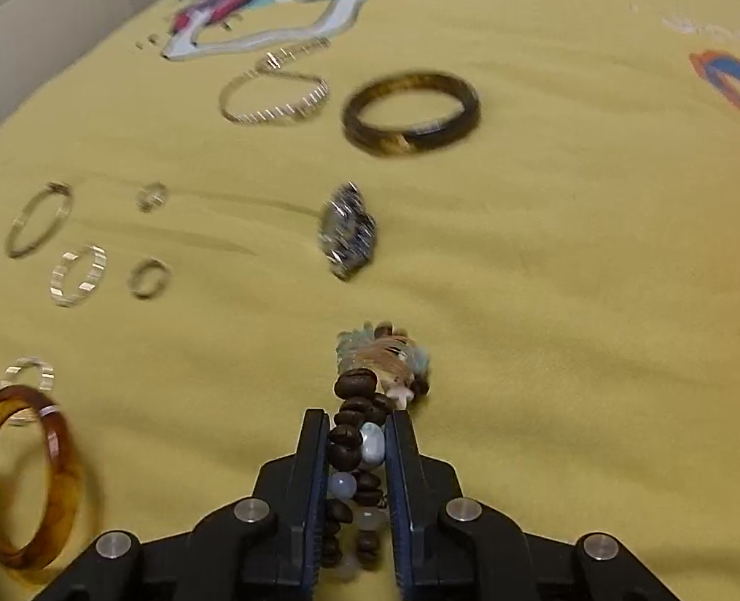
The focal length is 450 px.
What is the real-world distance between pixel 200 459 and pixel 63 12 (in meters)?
1.423

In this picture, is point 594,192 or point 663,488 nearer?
point 663,488

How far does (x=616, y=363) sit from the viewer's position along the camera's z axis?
0.436 feet

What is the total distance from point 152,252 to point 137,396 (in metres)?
0.082

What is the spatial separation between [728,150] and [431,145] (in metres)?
0.175

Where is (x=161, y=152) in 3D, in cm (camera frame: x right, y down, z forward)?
(-13.8, -9.9, 26.6)

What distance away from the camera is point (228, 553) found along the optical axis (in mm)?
61

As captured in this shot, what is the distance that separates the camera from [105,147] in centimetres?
30.0

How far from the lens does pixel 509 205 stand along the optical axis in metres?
0.182

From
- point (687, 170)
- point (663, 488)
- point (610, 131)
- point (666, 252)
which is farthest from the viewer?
point (610, 131)

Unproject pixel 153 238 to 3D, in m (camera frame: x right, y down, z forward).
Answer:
(-0.113, -0.033, 0.216)

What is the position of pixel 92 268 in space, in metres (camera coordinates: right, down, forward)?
(-0.154, -0.019, 0.216)

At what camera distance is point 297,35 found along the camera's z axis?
351mm

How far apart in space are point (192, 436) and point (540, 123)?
8.62 inches

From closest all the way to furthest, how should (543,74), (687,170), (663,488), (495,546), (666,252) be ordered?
1. (495,546)
2. (663,488)
3. (666,252)
4. (687,170)
5. (543,74)

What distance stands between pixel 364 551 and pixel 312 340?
78 mm

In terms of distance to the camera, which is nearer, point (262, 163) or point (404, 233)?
point (404, 233)

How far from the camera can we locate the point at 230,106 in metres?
0.283

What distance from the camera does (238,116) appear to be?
26.9cm

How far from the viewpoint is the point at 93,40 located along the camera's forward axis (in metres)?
1.023

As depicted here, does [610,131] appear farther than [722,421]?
Yes

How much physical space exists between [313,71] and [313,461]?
28.3 centimetres

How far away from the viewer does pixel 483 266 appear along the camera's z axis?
6.54 inches
